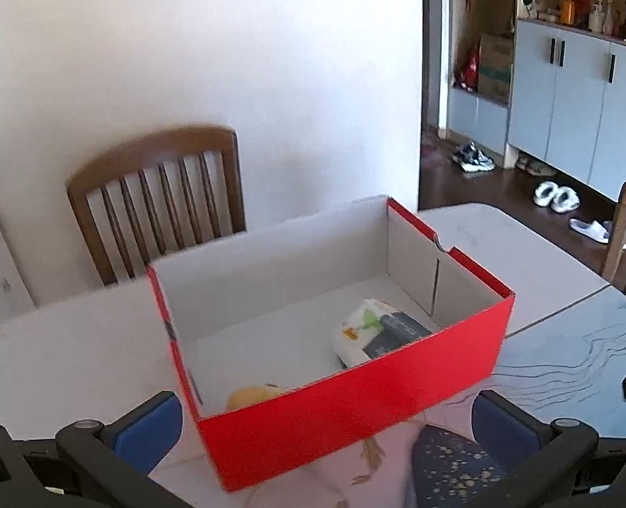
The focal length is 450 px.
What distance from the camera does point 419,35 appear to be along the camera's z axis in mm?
1217

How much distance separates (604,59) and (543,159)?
2.467ft

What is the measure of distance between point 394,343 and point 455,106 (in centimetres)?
291.0

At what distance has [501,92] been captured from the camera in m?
2.49

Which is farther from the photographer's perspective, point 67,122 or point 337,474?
point 67,122

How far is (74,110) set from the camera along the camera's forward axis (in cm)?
97.3

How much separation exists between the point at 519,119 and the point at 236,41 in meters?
1.98

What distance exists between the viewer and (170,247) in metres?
1.20

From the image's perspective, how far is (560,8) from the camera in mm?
2049

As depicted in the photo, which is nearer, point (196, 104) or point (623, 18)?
point (196, 104)

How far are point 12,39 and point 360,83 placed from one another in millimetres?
954

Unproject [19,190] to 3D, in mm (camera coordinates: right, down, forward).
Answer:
(-774, -180, 1002)

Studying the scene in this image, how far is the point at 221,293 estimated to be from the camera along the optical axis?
0.48m

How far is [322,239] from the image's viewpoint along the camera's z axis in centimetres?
50.2

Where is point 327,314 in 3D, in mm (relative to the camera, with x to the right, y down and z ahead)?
(16, 69, 510)

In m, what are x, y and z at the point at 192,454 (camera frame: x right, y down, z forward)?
(-0.109, 0.177, 0.364)

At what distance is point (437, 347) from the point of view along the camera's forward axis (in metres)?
0.34

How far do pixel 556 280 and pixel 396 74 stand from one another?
92.8 centimetres

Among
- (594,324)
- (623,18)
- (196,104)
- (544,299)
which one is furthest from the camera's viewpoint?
(623,18)

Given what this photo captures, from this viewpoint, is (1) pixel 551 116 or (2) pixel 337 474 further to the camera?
(1) pixel 551 116

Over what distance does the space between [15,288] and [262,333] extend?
2.980 ft

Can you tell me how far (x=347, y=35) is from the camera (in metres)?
1.15

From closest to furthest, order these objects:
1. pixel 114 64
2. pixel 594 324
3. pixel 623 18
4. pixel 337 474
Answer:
pixel 337 474 < pixel 594 324 < pixel 114 64 < pixel 623 18
